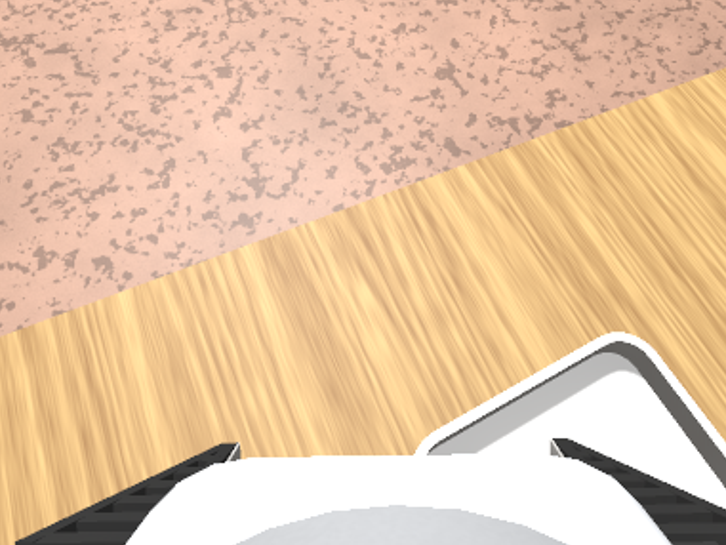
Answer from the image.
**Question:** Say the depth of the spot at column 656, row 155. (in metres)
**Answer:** 0.231 m or so.

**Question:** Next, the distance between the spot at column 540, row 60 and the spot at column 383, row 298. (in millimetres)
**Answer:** It comes to 134 mm.

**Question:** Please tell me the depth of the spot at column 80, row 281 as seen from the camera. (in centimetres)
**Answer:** Approximately 21.2 cm.

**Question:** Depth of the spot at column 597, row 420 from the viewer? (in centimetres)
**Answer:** Roughly 18.5 cm.

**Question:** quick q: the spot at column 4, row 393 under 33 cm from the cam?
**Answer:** Yes

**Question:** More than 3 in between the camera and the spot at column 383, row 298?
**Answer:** Yes

